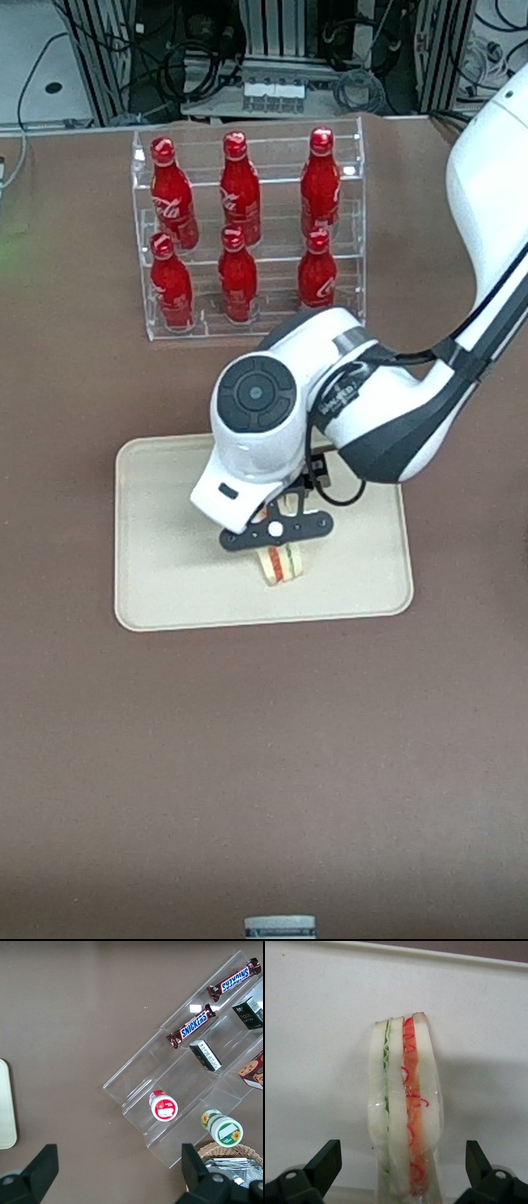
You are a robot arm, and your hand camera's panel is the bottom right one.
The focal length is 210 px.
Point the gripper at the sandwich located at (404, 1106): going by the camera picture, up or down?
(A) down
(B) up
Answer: (B)
